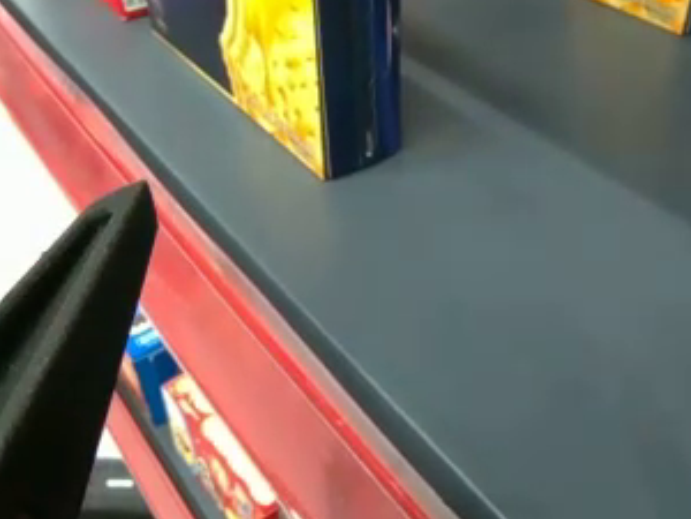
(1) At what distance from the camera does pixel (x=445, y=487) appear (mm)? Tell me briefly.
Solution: 202 mm.
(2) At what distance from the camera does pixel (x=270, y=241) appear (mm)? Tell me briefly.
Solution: 271 mm.
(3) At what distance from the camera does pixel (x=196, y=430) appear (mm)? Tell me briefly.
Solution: 565 mm.
